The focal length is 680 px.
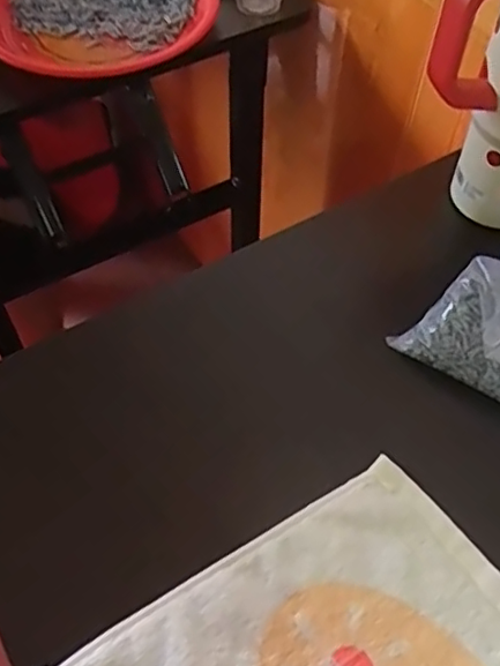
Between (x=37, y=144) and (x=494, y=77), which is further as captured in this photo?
(x=37, y=144)

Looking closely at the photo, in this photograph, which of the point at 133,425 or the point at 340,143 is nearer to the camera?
the point at 133,425

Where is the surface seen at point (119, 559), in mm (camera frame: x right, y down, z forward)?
(-102, 177, 531)

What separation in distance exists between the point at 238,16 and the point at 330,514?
53.4 cm

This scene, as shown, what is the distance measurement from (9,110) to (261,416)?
0.346 meters

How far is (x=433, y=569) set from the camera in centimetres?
36.3

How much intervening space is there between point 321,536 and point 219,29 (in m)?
0.528

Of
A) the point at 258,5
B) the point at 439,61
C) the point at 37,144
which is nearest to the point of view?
the point at 439,61

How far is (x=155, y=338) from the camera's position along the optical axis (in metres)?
0.489

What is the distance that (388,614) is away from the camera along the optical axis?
35.0cm

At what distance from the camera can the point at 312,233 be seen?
1.675ft

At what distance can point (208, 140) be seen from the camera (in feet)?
4.116

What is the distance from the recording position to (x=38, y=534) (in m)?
0.499

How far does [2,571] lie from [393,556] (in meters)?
0.292

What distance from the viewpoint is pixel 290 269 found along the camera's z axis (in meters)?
0.512

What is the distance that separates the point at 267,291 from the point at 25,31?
39.1 centimetres

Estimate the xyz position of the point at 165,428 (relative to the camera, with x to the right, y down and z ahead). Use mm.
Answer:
(-65, 74, 524)

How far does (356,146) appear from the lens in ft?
2.517

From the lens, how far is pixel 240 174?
34.81 inches

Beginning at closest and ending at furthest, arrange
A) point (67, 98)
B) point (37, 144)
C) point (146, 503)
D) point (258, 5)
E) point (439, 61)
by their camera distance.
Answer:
point (439, 61) → point (146, 503) → point (67, 98) → point (258, 5) → point (37, 144)

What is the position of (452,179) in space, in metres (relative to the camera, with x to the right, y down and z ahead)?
(0.160, -0.122, 0.532)

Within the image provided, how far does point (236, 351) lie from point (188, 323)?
50mm

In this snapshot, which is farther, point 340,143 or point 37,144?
point 37,144
